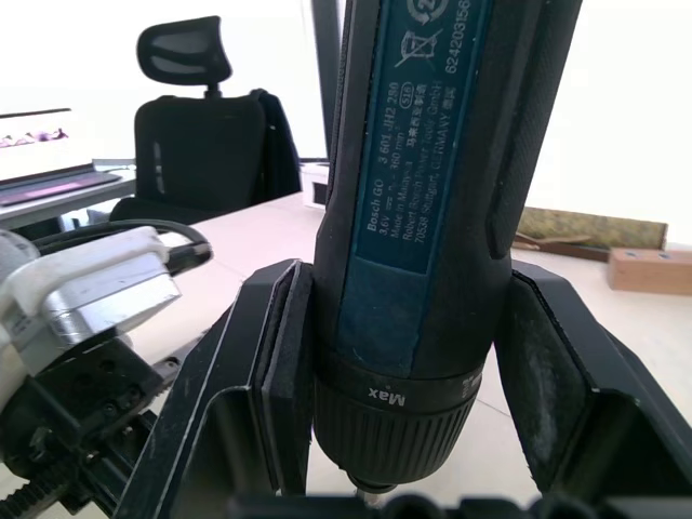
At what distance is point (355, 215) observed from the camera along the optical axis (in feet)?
0.227

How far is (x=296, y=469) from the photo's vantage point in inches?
2.56

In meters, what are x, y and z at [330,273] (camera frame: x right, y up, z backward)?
(-0.003, -0.003, -0.075)

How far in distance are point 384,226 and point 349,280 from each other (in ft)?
0.039

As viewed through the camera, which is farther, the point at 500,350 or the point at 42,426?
the point at 42,426

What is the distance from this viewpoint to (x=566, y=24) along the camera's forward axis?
0.189 ft

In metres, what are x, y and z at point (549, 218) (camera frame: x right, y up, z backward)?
(0.249, 0.048, -0.516)

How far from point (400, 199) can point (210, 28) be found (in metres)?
1.052

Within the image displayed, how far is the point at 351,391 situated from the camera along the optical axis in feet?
0.263

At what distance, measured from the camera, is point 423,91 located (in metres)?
0.060

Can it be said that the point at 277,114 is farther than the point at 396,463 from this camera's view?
Yes

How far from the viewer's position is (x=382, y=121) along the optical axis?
0.063m

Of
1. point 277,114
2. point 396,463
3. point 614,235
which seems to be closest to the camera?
point 396,463

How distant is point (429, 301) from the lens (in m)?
0.069

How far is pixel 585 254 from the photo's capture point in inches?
19.35

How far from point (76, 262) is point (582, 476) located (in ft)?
0.445

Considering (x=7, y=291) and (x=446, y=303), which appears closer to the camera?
(x=446, y=303)

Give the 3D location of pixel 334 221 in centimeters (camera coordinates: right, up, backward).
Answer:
(-0.2, 0.6, -7.2)

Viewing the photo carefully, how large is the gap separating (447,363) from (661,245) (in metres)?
0.540

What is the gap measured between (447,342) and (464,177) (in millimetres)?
28

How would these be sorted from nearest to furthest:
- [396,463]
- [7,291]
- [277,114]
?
[396,463], [7,291], [277,114]

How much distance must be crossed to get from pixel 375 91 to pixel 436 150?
0.013 meters

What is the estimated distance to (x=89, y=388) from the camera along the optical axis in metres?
0.149
